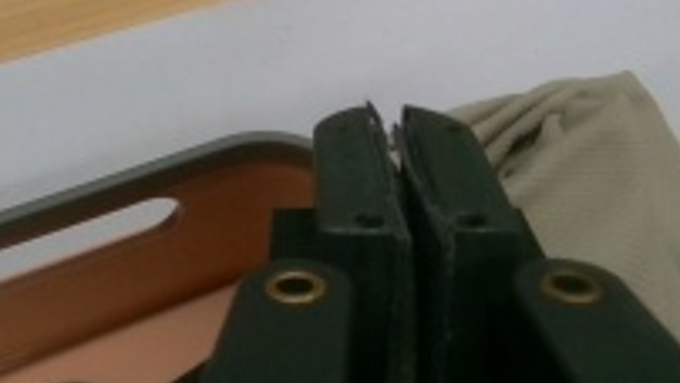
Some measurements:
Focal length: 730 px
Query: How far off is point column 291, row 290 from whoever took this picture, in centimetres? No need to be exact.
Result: 8 cm
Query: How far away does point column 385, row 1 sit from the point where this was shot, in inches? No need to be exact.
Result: 16 in
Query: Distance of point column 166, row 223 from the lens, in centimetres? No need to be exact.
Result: 26 cm
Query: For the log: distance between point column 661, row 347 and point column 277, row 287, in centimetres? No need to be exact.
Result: 4 cm
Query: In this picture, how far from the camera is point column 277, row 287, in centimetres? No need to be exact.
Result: 7 cm
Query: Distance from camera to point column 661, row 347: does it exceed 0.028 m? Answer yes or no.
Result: Yes
